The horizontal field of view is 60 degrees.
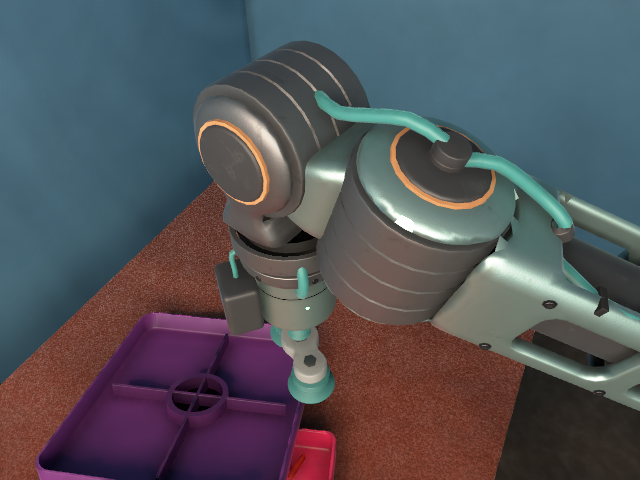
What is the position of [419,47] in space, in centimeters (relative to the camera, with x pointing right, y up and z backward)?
(33.4, 64.6, -186.5)

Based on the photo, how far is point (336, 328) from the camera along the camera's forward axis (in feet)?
3.978

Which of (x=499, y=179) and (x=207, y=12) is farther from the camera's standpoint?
(x=207, y=12)

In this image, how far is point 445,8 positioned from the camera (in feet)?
5.731

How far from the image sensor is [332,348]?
3.851ft

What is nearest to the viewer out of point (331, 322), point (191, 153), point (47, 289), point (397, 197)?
point (397, 197)

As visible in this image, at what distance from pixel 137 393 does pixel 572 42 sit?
151.7 centimetres

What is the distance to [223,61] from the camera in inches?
80.69

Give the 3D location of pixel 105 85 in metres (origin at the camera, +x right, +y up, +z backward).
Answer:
(-0.608, 0.438, -1.575)

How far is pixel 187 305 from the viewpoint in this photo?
1270 millimetres

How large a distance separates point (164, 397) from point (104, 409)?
0.347 feet

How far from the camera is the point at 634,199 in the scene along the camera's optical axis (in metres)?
1.855

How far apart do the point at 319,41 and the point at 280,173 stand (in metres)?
1.912

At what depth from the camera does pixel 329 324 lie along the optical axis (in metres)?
1.221

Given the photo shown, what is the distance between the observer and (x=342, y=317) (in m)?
1.235

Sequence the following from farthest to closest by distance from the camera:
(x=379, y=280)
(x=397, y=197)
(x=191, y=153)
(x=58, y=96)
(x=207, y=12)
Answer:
(x=191, y=153)
(x=207, y=12)
(x=58, y=96)
(x=379, y=280)
(x=397, y=197)

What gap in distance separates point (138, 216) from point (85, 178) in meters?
0.288

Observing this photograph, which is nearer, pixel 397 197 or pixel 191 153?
pixel 397 197

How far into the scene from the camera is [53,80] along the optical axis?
1.416 meters

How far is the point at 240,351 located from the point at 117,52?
969mm

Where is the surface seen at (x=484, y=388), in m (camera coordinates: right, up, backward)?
(0.324, -0.293, -1.096)

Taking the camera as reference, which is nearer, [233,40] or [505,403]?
[505,403]

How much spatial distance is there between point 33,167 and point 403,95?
123.2 centimetres
